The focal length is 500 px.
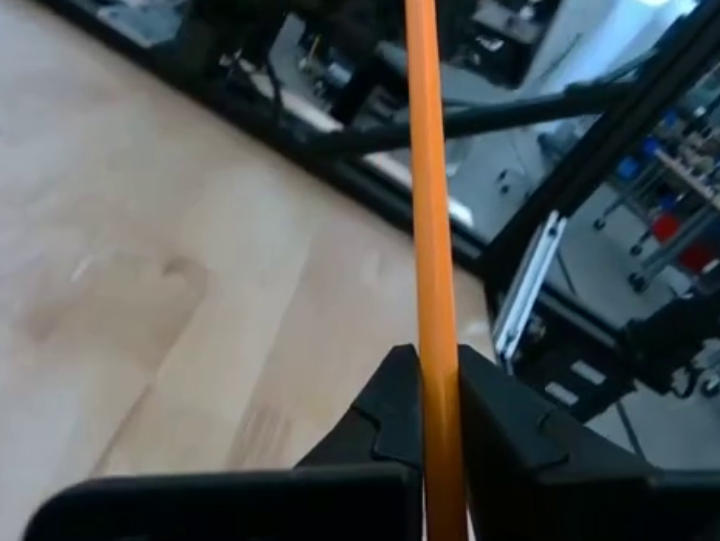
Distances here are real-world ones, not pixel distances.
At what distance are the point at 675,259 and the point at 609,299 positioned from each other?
3.561 ft

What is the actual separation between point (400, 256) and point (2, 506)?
35.2cm

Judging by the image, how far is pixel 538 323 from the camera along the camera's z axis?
560 millimetres

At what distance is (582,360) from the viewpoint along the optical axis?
1.853ft

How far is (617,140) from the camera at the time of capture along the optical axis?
1.460 feet

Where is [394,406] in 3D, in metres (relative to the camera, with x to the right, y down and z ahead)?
(0.005, 0.020, 0.075)

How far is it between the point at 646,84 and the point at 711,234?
4.30 metres

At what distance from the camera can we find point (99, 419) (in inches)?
8.49

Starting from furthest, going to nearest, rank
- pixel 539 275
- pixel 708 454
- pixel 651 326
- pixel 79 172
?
1. pixel 708 454
2. pixel 651 326
3. pixel 539 275
4. pixel 79 172

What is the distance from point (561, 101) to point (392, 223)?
19.5 cm

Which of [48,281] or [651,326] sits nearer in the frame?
[48,281]

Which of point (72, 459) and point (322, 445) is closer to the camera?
point (322, 445)

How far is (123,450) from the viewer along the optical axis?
0.692 ft

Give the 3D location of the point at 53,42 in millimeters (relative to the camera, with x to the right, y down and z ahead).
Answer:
(-245, -183, 415)

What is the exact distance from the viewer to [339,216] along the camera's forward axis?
1.536ft

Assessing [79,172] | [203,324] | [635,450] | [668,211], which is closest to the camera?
[203,324]

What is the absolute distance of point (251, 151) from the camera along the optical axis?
0.47m

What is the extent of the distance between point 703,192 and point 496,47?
475.4 cm

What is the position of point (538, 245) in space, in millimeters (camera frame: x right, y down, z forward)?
(174, -24, 481)

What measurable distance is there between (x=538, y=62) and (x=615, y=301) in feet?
12.29

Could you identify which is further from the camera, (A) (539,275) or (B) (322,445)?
(A) (539,275)

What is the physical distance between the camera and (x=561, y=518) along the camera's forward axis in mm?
49

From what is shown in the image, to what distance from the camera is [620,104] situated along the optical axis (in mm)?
432
